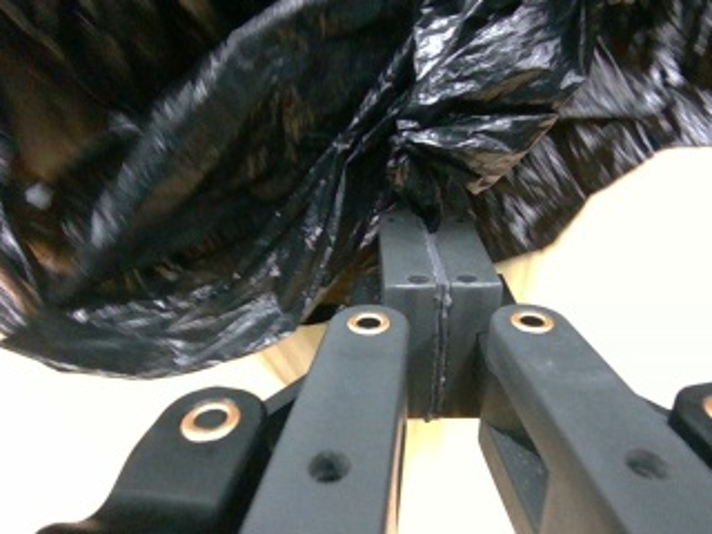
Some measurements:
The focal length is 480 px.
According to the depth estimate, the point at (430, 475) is 19.7 cm from the camera.
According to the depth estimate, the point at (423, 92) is 11.2 cm from the camera.
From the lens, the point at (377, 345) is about 7.2 cm away.
